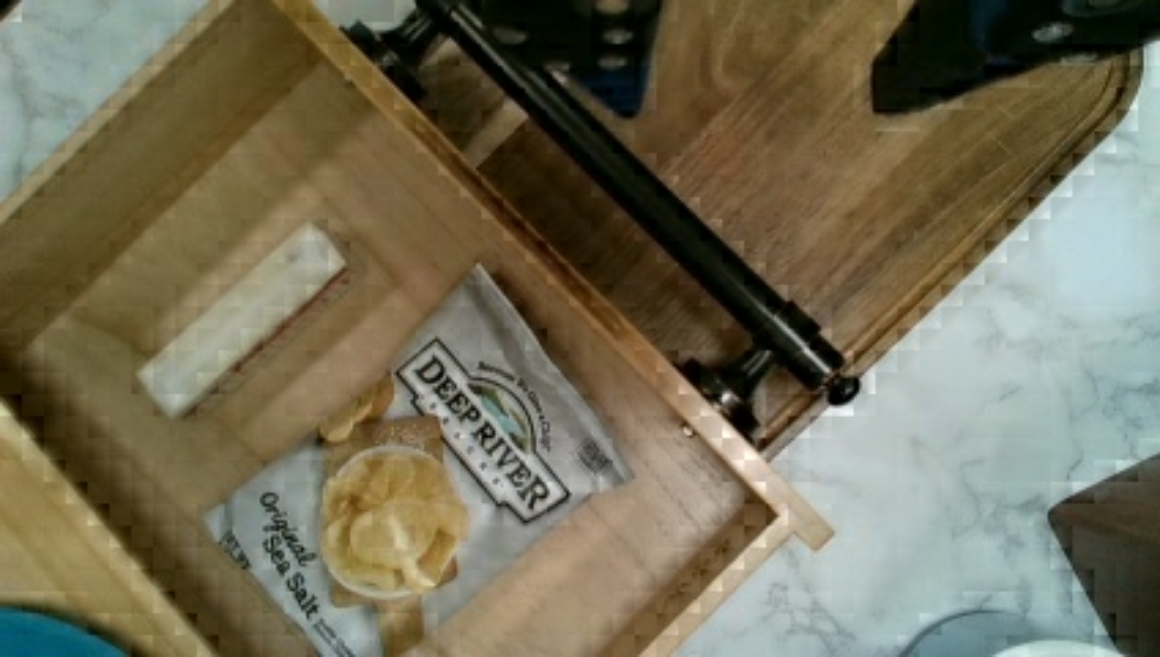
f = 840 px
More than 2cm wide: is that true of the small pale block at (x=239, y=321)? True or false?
true

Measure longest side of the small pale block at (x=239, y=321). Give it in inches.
4.6in

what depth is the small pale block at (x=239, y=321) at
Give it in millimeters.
418mm

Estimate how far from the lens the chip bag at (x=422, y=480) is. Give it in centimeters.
39.8cm

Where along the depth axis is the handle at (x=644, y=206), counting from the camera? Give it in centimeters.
38.3cm

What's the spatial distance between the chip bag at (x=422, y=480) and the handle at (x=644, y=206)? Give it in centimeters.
16.4cm

